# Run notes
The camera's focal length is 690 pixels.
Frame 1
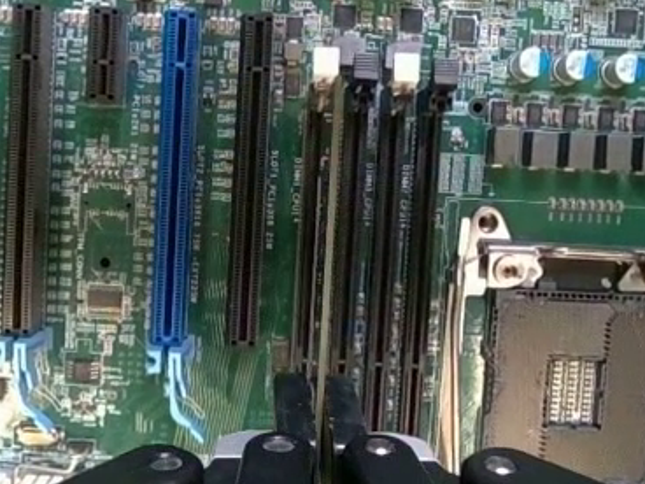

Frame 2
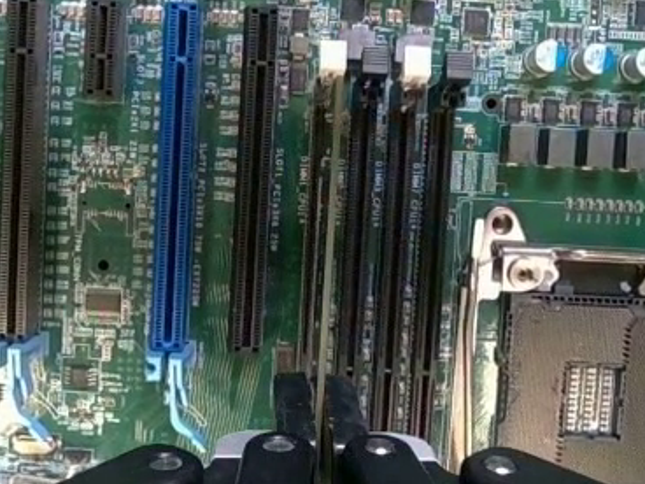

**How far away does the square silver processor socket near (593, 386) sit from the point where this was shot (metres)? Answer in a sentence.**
The range from the camera to the square silver processor socket near (593, 386) is 0.197 m.

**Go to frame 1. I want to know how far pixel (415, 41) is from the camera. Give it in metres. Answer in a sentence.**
The camera is separated from pixel (415, 41) by 0.186 m.

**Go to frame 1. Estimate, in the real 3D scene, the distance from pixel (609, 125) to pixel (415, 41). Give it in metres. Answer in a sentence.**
Pixel (609, 125) and pixel (415, 41) sit about 0.060 m from each other.

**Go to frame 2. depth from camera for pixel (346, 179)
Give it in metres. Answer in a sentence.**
Pixel (346, 179) is at a depth of 0.183 m.

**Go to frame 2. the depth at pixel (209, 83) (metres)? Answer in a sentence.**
By my estimate, pixel (209, 83) is 0.179 m from the camera.

